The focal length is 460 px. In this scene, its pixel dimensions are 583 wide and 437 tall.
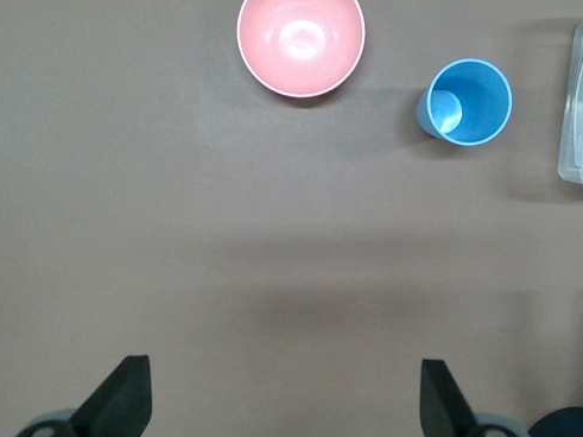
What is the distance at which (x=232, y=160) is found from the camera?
0.55 m

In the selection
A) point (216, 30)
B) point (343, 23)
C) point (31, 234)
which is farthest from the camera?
point (31, 234)

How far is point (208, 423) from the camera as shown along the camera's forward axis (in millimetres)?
597

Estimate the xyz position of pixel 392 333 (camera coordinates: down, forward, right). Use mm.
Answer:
(143, 572, 126)

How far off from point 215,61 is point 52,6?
197mm

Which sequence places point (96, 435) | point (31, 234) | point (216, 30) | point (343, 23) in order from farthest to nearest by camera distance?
1. point (31, 234)
2. point (216, 30)
3. point (343, 23)
4. point (96, 435)

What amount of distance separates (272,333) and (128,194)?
243 mm

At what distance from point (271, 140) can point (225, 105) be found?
6.9cm

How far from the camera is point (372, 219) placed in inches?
21.82

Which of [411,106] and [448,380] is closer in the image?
[448,380]

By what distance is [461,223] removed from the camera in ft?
1.81

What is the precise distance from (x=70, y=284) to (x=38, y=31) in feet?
0.99

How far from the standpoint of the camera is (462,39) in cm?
52.2

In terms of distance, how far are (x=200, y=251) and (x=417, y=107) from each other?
313 mm

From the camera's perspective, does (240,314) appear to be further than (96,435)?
Yes

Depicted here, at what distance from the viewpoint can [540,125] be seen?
0.53m

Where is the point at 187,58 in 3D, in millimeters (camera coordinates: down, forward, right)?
(-187, 539, -122)

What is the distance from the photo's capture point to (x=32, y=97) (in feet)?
1.81

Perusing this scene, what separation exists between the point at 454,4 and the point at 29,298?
2.045ft

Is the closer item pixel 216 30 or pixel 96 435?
pixel 96 435

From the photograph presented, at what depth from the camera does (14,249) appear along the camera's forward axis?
57.7 centimetres

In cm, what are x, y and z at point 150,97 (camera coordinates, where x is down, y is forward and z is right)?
(-14.2, 54.6, -16.6)

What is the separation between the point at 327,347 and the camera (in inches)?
22.74
